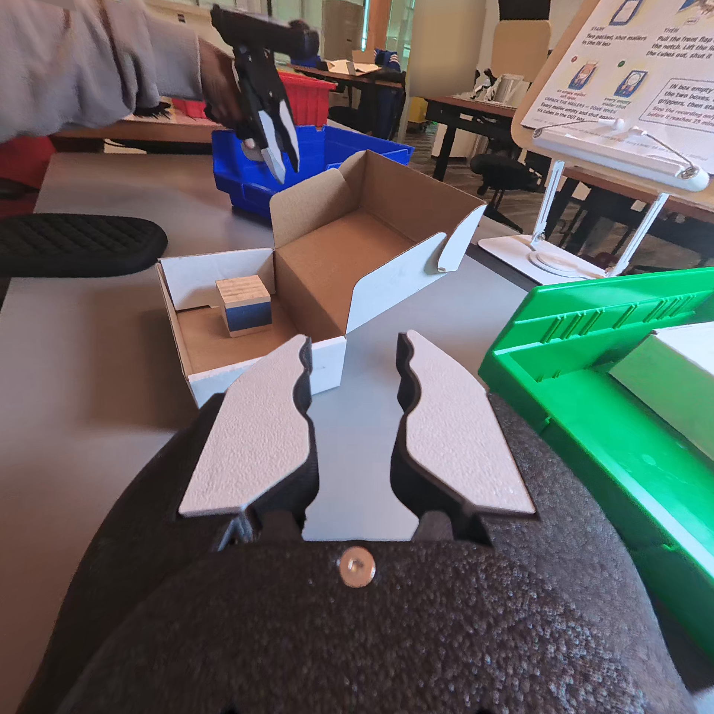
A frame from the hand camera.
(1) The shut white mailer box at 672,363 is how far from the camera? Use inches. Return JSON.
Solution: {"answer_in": 10.0}
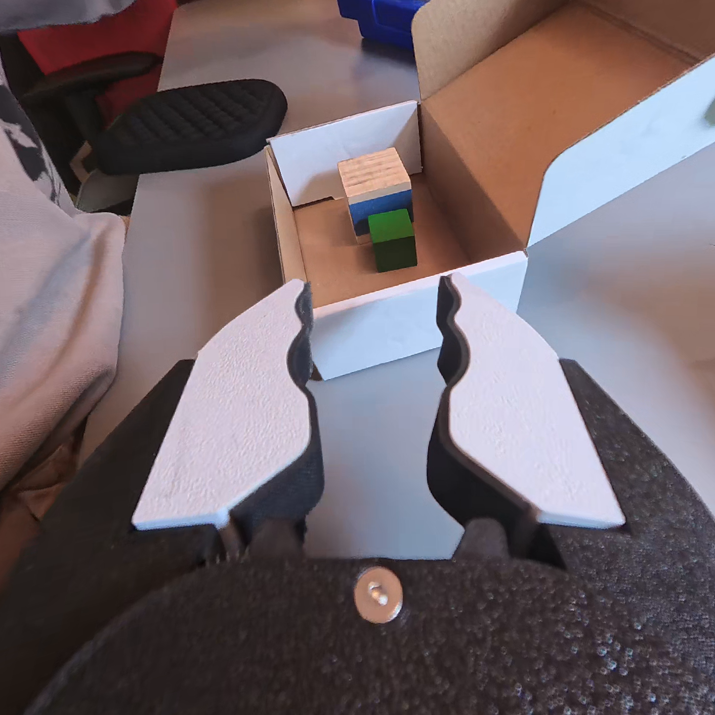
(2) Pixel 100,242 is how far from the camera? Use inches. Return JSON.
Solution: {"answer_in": 12.2}
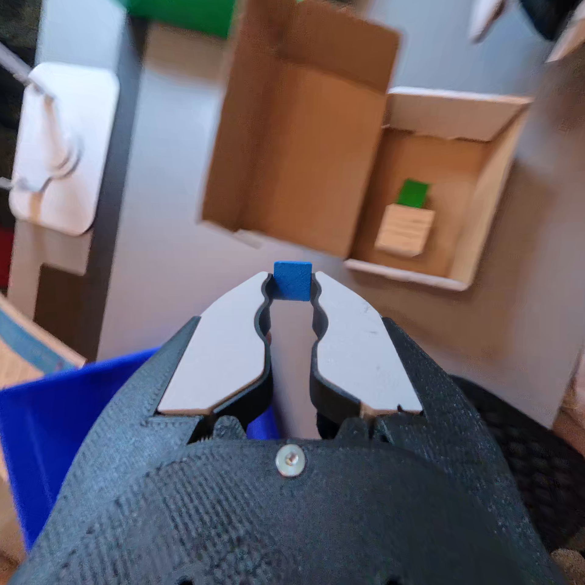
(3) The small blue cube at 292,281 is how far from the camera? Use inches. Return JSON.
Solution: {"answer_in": 5.1}
